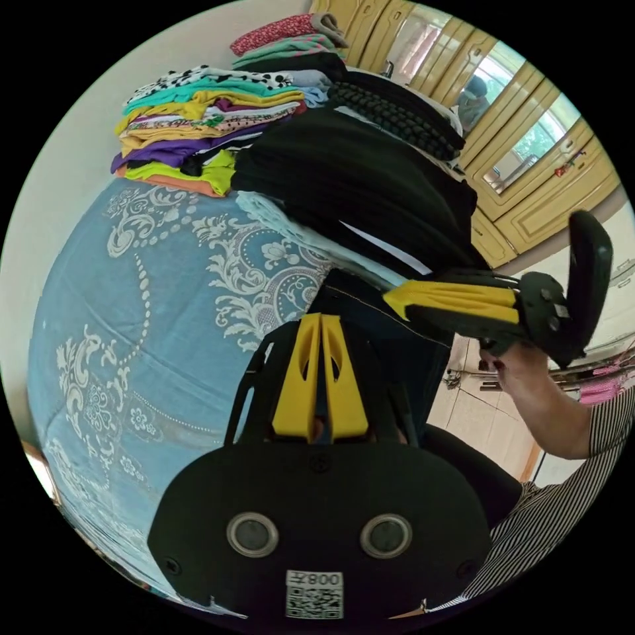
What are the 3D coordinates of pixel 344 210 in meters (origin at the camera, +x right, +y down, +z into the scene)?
(0.037, -0.174, 0.256)

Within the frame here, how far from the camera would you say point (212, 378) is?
11.87 inches

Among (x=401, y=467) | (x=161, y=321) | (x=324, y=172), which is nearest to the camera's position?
(x=401, y=467)

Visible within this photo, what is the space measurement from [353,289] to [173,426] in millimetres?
464

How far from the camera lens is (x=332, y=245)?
356mm

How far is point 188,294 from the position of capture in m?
0.33

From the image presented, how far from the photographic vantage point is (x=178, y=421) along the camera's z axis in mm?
266

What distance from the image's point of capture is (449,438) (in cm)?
36.0

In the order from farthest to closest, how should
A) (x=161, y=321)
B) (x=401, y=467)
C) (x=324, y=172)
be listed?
(x=161, y=321)
(x=324, y=172)
(x=401, y=467)

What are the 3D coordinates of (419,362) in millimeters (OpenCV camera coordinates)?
(208, 82, 353)

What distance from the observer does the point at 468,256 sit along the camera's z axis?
0.25 metres

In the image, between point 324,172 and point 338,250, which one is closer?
point 324,172

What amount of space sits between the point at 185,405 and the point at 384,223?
0.47 meters

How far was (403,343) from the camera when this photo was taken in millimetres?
373

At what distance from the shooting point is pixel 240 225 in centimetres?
37.3

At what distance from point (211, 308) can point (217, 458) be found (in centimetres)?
34.2

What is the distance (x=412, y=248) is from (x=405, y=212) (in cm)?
6.3

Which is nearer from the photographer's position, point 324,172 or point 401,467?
point 401,467

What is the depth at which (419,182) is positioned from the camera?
31.1cm

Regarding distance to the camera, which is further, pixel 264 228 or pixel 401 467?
pixel 264 228

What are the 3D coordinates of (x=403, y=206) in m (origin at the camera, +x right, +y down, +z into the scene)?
(0.124, -0.176, 0.230)

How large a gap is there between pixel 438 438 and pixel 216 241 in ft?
2.33

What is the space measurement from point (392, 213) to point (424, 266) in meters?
0.12
